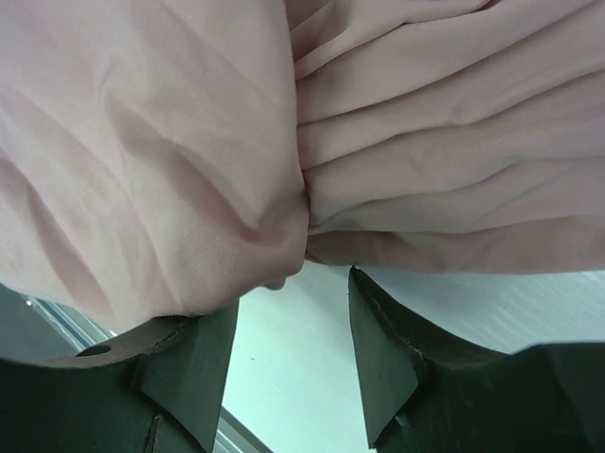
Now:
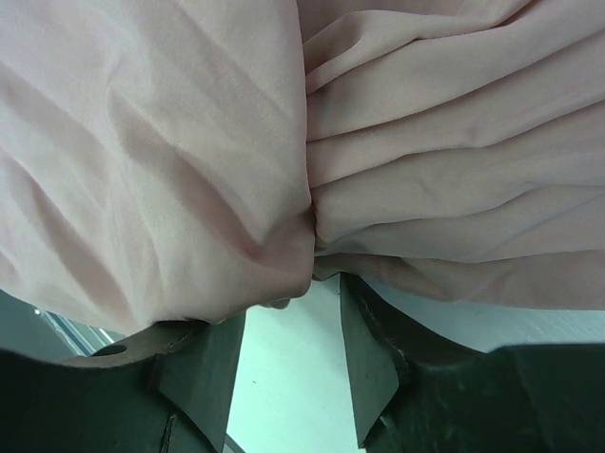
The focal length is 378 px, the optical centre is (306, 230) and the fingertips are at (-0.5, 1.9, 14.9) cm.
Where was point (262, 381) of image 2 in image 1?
[259, 357]
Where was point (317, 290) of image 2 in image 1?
[312, 267]
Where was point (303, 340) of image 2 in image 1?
[301, 317]
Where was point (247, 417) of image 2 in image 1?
[246, 392]
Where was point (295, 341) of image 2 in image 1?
[292, 318]
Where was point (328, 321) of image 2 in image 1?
[326, 299]
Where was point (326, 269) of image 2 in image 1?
[321, 246]
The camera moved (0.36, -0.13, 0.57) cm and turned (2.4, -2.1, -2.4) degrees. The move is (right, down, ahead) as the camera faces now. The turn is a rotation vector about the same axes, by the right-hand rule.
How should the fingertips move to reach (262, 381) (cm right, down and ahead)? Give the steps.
Match in image 1: (259, 357)
Lens distortion: small
Without the rotation = (259, 357) rotated by (-2.4, 2.1, 2.4) degrees = (267, 372)
Disparity in y = 372 - 381 = -9 px, too small to triangulate
Estimated depth: about 20.9 cm
Right of the camera = (x - centre x) * depth / focal length = (262 - 306) * 20.9 / 378 = -2.4 cm
Down from the camera = (y - centre y) * depth / focal length = (381 - 230) * 20.9 / 378 = 8.3 cm
Offset = (right, down, depth) - fingertips = (-2.4, 8.3, 20.9) - (-0.5, 1.9, 14.9) = (-1.9, 6.4, 6.0) cm
Between the fingers? no
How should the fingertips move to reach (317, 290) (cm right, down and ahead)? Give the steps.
Match in image 1: (312, 267)
Lens distortion: small
Without the rotation = (312, 267) rotated by (-2.4, 2.1, 2.4) degrees = (324, 284)
Disparity in x = 324 - 317 = 7 px, too small to triangulate
Estimated depth: about 15.7 cm
Right of the camera = (x - centre x) * depth / focal length = (317 - 306) * 15.7 / 378 = 0.5 cm
Down from the camera = (y - centre y) * depth / focal length = (290 - 230) * 15.7 / 378 = 2.5 cm
Offset = (right, down, depth) - fingertips = (0.5, 2.5, 15.7) - (-0.5, 1.9, 14.9) = (1.0, 0.6, 0.8) cm
Between the fingers? yes
